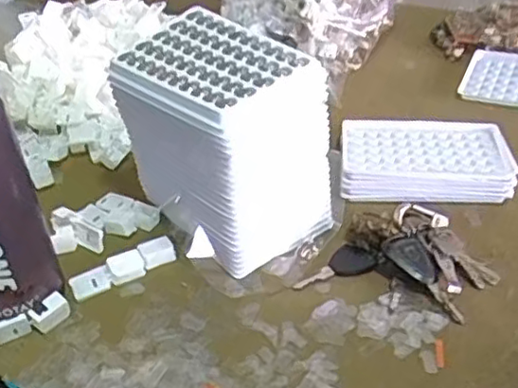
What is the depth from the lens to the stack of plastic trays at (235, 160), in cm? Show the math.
Edges: (231, 20), (231, 275)
Physical size across the line of sight ≈ 18.6 cm
Size in the image = 275 - 20 = 255 px
Focal length ≈ 640 px
Depth = focal length · physical size / size in the image = 640 · 18.6 / 255 = 46.7 cm
